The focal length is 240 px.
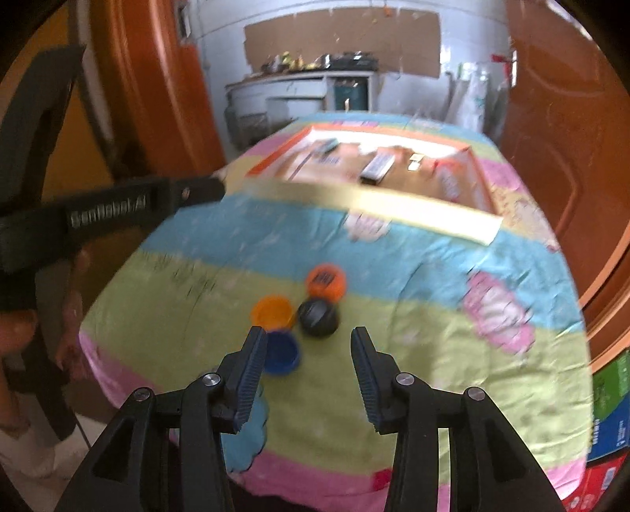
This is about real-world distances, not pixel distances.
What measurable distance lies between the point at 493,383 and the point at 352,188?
21.5 centimetres

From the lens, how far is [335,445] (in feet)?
0.377

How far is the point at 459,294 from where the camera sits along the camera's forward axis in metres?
0.172

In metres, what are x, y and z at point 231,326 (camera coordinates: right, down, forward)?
(-0.062, 0.044, 0.180)

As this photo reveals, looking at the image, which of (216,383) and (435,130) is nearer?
(216,383)

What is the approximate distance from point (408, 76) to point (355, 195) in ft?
6.716

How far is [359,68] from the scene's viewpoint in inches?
46.20

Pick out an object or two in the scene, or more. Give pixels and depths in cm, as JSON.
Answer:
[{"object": "blue cap", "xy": [282, 353], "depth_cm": 15.3}, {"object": "black cap", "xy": [318, 317], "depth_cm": 16.4}, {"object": "barcoded orange cap", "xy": [326, 281], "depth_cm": 18.4}, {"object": "orange lid", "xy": [273, 312], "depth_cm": 17.3}]

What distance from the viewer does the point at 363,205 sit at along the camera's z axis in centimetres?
24.4

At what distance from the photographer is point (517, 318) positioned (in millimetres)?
148

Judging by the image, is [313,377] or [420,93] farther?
[420,93]

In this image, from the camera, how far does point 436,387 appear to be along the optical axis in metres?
0.127

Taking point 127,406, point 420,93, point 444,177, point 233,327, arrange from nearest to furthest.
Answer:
1. point 127,406
2. point 233,327
3. point 444,177
4. point 420,93

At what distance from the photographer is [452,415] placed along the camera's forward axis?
0.061 metres

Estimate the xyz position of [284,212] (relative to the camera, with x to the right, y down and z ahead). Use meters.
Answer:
(-0.029, -0.065, 0.270)

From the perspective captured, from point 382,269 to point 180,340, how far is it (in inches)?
7.06

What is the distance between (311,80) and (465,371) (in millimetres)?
1864

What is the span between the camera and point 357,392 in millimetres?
137
